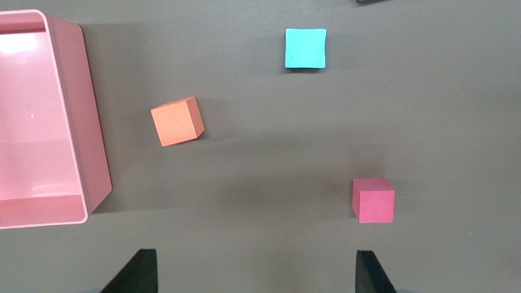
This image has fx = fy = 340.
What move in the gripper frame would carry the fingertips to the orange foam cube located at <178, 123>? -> Left: 15.1 centimeters, up: 4.2 centimeters, forward: 37.9 centimeters
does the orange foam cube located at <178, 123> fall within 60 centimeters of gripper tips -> Yes
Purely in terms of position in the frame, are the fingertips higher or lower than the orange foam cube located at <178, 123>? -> Lower
